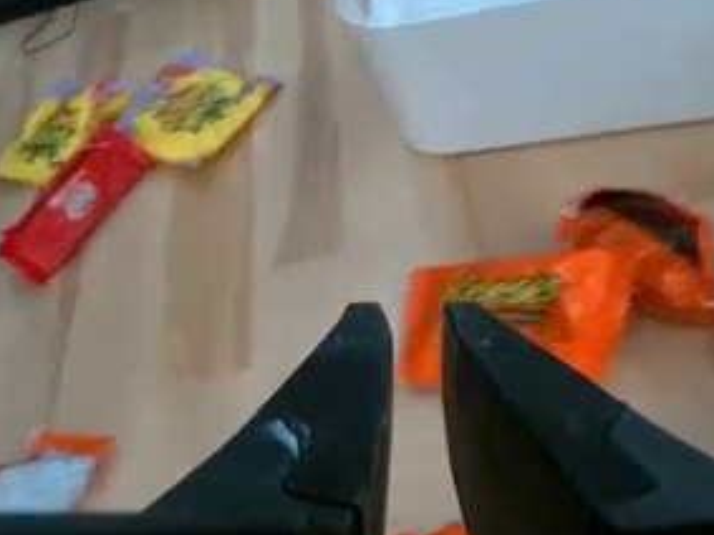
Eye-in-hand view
estimated depth of pixel (x=644, y=223) (m):
0.297
nearer of pixel (x=114, y=324) and pixel (x=568, y=309):
pixel (x=568, y=309)
lens-to-pixel (x=571, y=99) distance (m):
0.339
camera-to-pixel (x=3, y=447) distance (m):
0.341
pixel (x=319, y=430) depth (m):
0.072
direct distance pixel (x=114, y=324)–pixel (x=319, y=430) (m):
0.313
pixel (x=412, y=155) depth value (m):
0.384
